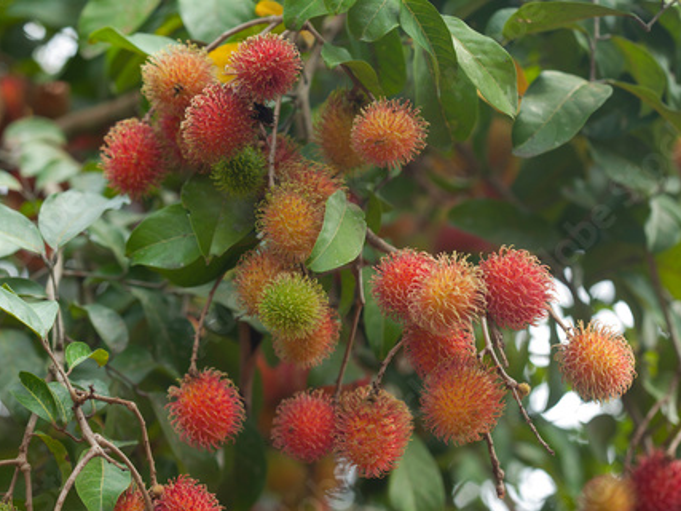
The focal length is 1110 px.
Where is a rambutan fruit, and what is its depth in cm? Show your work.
Location: (372, 430)
Opposite edges: (369, 385), (375, 476)
Size in pixels = sqrt((375 - 369)**2 + (476 - 385)**2) = 91 px
Actual size ~ 5.3 cm
Distance = focal length * actual size / size in pixels = 1110 * 5.3 / 91 = 64.6 cm
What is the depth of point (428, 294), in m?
0.61
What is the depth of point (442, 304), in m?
0.61
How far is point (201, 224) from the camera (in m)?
0.69
